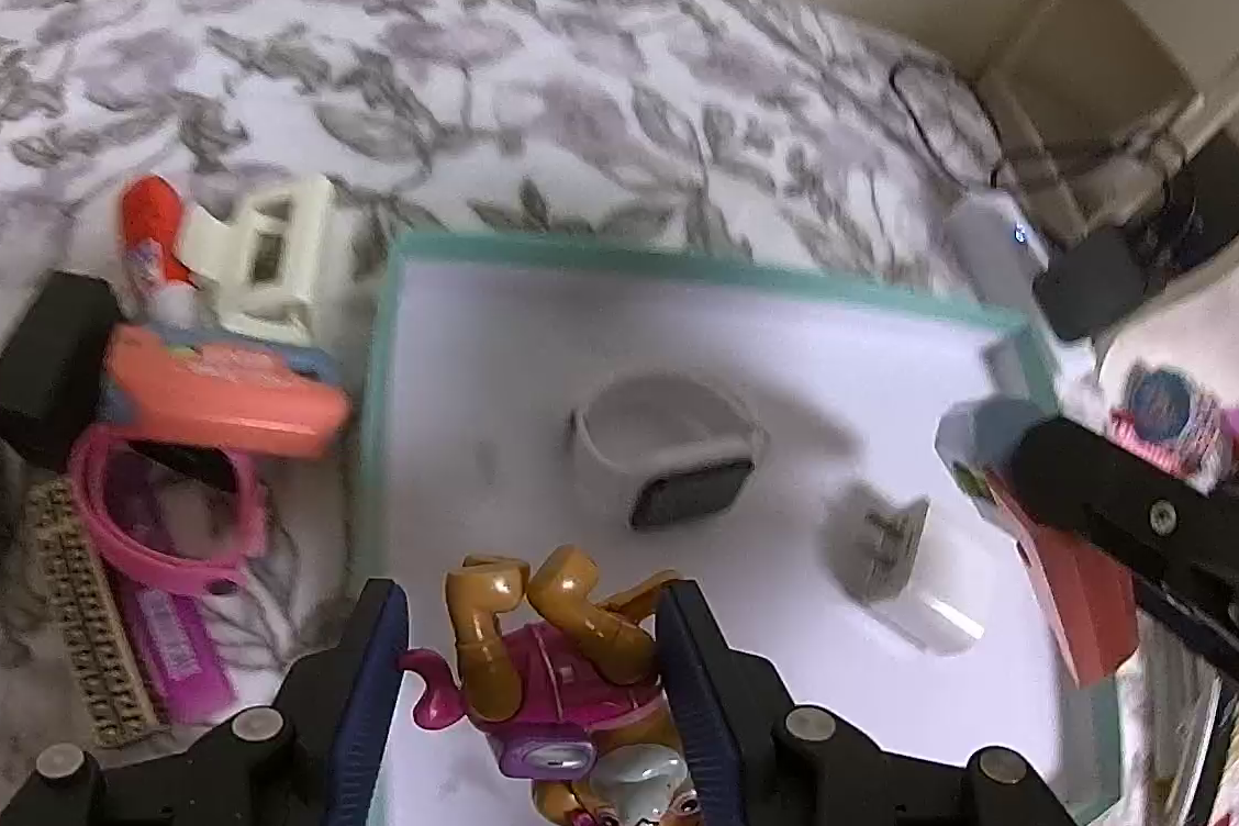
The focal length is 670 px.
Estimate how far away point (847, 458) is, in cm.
23.5
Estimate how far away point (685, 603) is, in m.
0.107
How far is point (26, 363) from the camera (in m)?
0.152
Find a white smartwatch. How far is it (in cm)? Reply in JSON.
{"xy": [671, 460], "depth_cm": 18.3}
